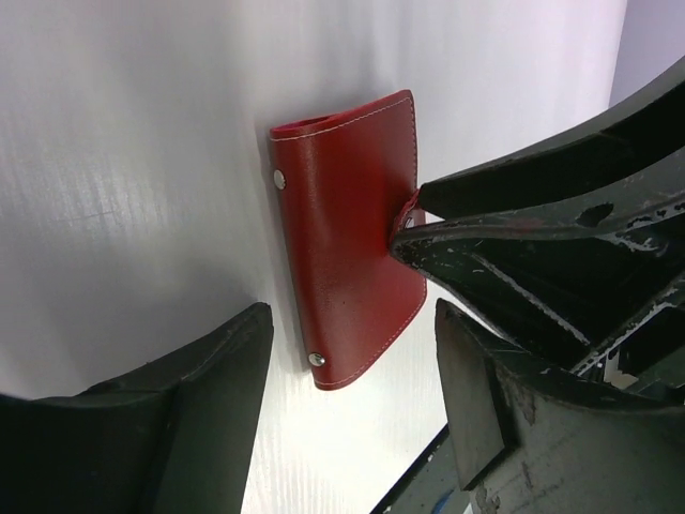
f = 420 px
The red card holder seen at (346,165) sideways from the fingers: how far?
0.2 cm to the left.
